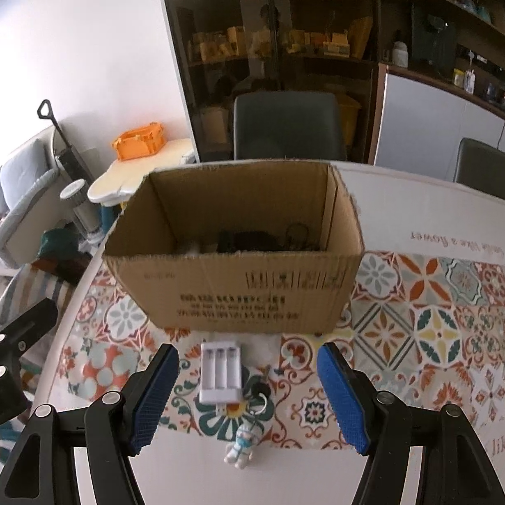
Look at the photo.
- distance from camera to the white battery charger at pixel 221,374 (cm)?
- 27.8 cm
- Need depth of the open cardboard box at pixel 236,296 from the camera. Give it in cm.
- 23.4 cm
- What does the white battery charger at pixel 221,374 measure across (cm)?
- 4.8 cm
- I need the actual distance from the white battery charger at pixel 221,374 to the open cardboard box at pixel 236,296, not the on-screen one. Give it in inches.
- 4.1 in
